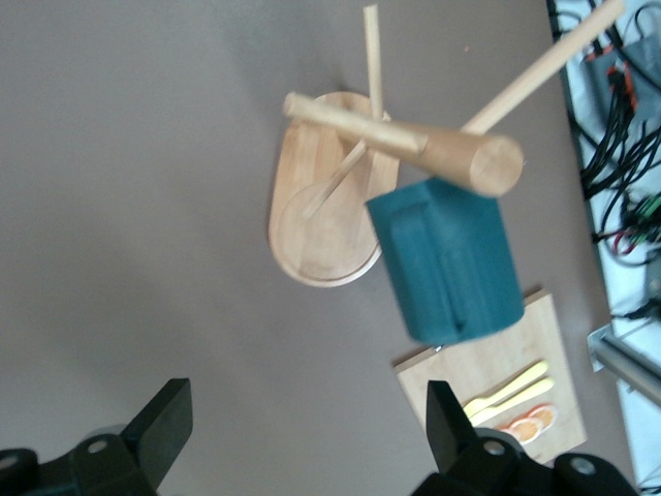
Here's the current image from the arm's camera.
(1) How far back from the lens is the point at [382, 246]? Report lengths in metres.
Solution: About 0.235 m.
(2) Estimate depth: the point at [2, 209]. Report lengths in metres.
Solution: About 0.391 m.
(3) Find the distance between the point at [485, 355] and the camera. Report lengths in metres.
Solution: About 0.565 m.
